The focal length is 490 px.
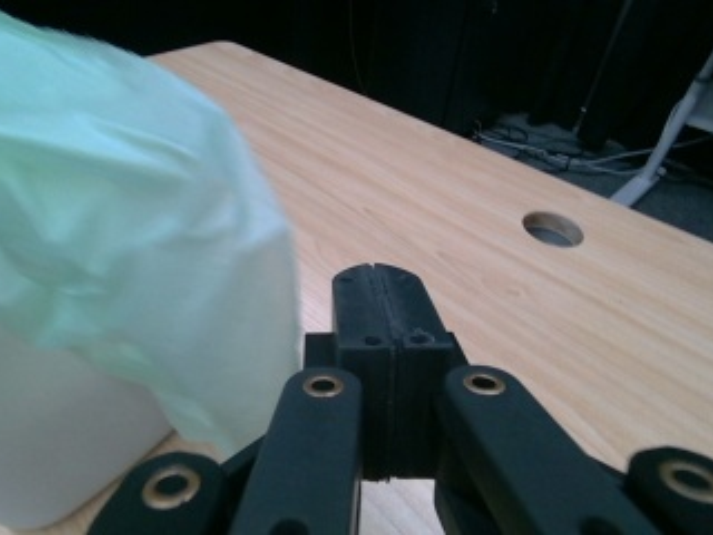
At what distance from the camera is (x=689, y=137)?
70.93 inches

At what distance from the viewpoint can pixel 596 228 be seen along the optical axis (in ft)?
1.373

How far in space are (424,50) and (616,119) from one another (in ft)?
2.865

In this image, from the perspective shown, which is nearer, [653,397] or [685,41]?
[653,397]

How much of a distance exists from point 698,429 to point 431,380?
0.276 meters

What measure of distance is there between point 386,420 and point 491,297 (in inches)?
10.84

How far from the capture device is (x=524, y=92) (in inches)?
82.11

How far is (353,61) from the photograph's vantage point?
1596 mm

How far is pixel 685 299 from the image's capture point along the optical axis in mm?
360

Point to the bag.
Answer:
(81, 190)

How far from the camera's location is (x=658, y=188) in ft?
5.935

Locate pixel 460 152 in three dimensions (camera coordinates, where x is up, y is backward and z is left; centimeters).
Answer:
(11.7, -50.0, -10.5)

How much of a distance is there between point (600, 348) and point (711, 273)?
14.6cm

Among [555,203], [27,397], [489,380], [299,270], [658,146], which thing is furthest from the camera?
[658,146]

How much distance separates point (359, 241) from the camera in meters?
0.373

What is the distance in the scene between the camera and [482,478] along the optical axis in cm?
5.9

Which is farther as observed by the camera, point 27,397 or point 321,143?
point 321,143

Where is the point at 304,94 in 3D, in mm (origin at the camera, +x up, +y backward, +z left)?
(206, -573, 63)
